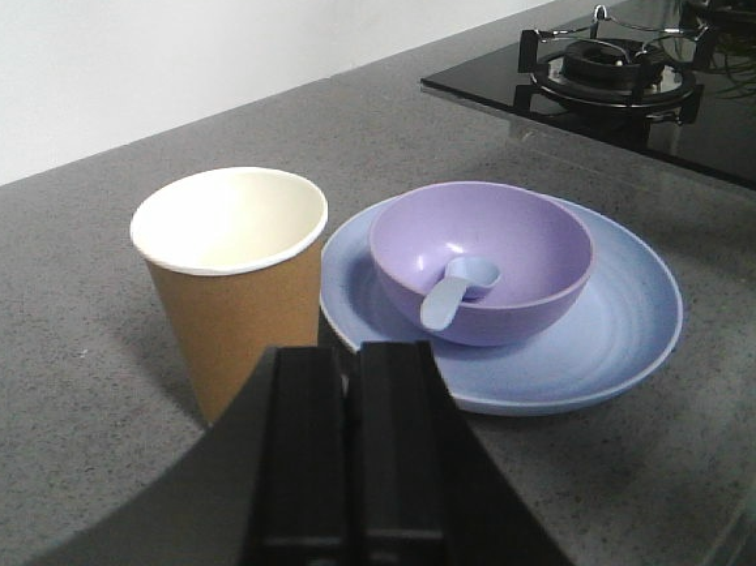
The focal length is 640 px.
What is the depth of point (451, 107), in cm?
72.6
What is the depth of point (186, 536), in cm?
6.6
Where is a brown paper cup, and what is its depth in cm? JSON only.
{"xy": [233, 284], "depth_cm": 26.9}
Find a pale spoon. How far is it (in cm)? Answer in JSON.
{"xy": [455, 290], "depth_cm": 33.2}
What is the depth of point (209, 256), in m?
0.34
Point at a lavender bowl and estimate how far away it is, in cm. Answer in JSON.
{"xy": [530, 247], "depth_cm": 43.5}
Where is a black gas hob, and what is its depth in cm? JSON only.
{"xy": [635, 85], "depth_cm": 66.2}
